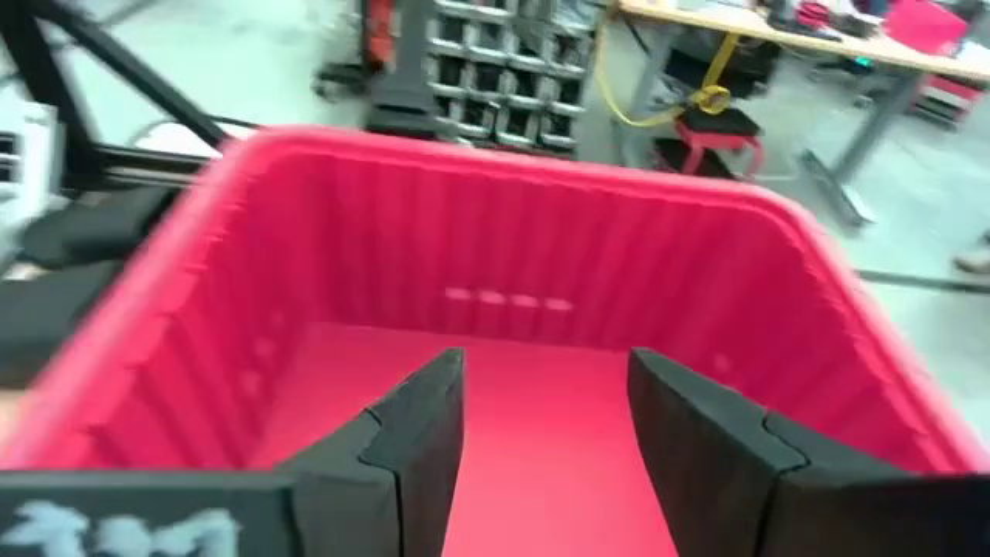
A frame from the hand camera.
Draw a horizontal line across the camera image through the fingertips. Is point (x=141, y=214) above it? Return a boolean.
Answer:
true
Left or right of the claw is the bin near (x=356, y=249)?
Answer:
left
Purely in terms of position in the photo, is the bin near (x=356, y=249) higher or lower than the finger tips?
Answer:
higher
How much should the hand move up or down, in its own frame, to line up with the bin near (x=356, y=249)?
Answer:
0.069 meters down
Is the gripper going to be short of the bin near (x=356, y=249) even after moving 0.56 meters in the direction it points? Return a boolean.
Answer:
false
